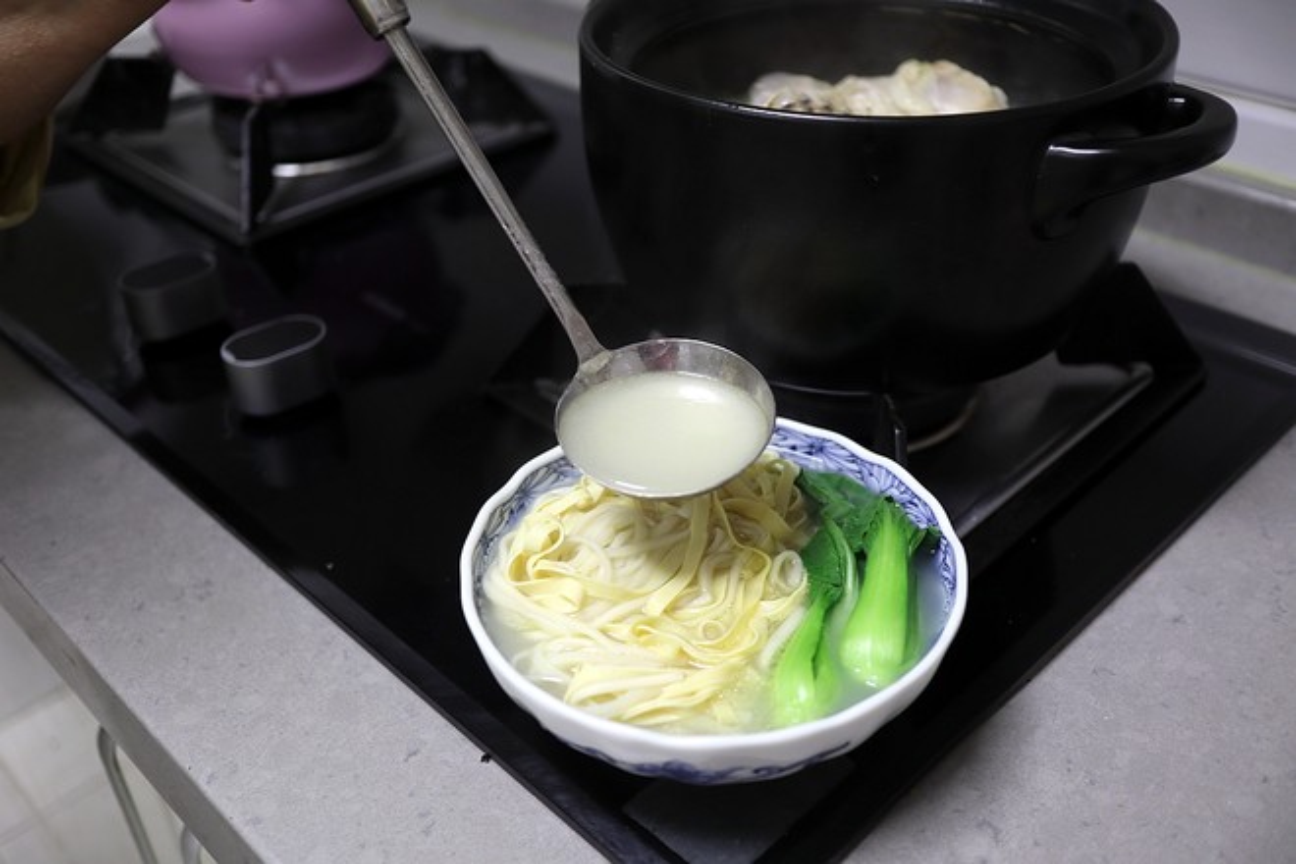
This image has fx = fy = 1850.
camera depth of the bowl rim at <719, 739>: 62.1 centimetres
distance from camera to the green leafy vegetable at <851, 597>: 70.3 centimetres
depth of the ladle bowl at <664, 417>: 76.1 centimetres
